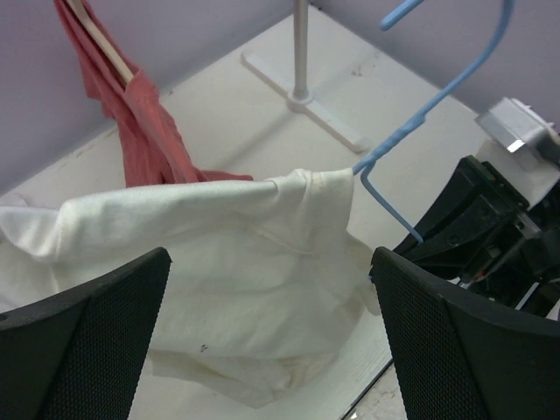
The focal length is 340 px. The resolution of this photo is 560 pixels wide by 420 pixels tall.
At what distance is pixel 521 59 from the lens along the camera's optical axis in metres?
0.656

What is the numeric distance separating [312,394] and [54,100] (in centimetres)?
69.0

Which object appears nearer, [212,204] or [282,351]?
[212,204]

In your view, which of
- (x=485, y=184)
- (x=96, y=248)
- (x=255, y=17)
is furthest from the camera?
(x=255, y=17)

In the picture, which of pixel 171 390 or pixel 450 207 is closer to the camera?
pixel 450 207

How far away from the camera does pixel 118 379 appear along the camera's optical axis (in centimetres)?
10.4

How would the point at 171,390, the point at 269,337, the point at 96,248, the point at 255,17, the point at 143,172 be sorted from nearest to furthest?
the point at 96,248 < the point at 269,337 < the point at 171,390 < the point at 143,172 < the point at 255,17

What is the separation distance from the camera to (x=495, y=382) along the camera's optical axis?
2.64 inches

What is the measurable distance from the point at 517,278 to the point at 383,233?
0.720 feet

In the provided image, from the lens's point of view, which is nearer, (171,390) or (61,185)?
(171,390)

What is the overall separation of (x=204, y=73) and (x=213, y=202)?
0.714 metres

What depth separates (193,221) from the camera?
182 millimetres

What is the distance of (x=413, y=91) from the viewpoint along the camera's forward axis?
764 mm

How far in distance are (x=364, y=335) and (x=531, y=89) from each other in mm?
590

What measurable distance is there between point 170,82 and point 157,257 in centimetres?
75.3

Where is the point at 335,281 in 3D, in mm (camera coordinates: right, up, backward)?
(39, -54, -267)

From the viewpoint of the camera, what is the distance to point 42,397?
0.240 feet

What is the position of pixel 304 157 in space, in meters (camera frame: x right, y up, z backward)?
(0.037, 0.111, -0.692)

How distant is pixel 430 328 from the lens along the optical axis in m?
0.092

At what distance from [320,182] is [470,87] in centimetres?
75.5

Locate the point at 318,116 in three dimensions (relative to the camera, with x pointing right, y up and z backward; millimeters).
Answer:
(68, 200, -713)

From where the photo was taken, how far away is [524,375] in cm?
6.0

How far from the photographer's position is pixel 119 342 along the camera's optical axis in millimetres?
104
